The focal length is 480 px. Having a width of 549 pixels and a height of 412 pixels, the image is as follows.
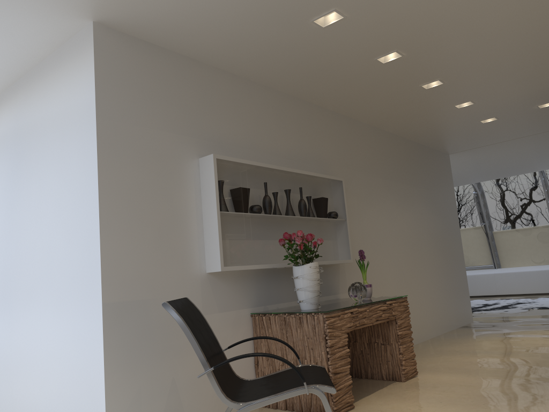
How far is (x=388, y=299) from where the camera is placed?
4.28m

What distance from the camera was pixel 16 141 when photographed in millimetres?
4048

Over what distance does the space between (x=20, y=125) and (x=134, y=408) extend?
2533mm

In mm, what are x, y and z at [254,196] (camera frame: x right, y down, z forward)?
(-167, -80, 4047)

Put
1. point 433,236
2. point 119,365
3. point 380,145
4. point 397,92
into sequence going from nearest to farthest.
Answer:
point 119,365, point 397,92, point 380,145, point 433,236

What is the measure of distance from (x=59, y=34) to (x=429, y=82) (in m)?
3.53

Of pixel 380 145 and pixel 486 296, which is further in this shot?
pixel 486 296

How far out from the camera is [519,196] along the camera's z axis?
40.7ft

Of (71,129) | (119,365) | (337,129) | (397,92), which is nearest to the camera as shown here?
(119,365)

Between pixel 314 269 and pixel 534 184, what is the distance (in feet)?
34.3

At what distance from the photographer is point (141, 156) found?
344cm

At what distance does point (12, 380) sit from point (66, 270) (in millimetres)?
1247

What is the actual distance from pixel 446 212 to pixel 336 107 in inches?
135

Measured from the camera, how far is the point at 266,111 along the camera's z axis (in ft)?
15.2

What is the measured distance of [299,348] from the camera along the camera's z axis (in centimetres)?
365

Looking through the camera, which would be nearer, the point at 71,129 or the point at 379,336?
the point at 71,129

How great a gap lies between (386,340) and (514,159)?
21.4 ft

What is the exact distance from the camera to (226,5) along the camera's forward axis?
128 inches

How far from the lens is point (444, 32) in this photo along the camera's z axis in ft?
12.8

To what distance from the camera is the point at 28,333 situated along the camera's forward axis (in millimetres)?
3689

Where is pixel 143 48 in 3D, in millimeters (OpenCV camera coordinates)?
(-995, -1198, 3608)

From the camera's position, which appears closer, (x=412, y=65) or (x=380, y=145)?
(x=412, y=65)

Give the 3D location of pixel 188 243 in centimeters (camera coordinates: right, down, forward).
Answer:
(-66, 29, 363)
